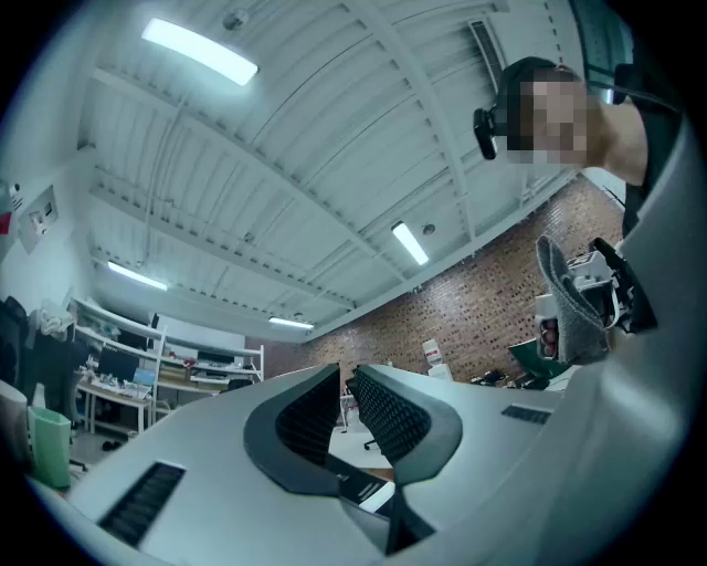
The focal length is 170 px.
camera depth of the spot at <229, 286> - 2.96 m
the spot at <204, 299> vs the spot at <341, 352> farther - the spot at <341, 352>
the spot at <331, 216> depth value - 2.11 m
sensor-to-spot at <493, 289> distance - 2.68 m
the spot at <407, 224> distance from the spot at <346, 278> - 1.64 m
